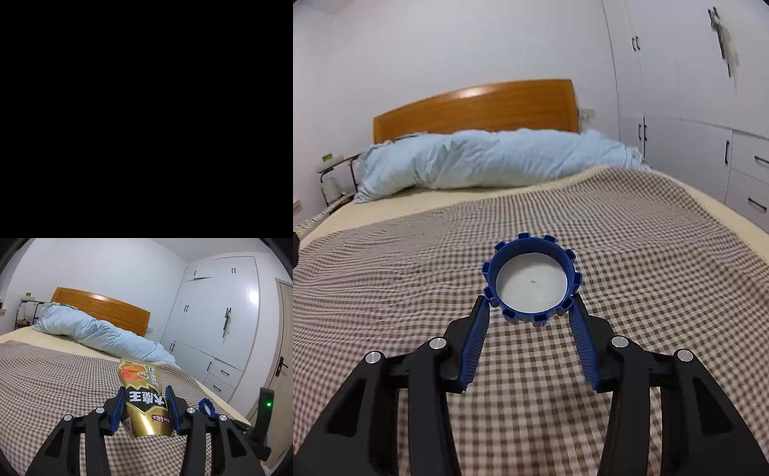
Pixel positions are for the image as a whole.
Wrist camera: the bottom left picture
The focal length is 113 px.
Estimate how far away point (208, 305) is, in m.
1.35
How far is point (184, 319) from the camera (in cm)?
178.0
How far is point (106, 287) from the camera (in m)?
1.51
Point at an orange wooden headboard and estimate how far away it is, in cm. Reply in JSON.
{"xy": [102, 309], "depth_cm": 158.7}
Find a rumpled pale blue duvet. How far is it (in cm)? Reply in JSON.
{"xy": [95, 333], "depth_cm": 76.4}
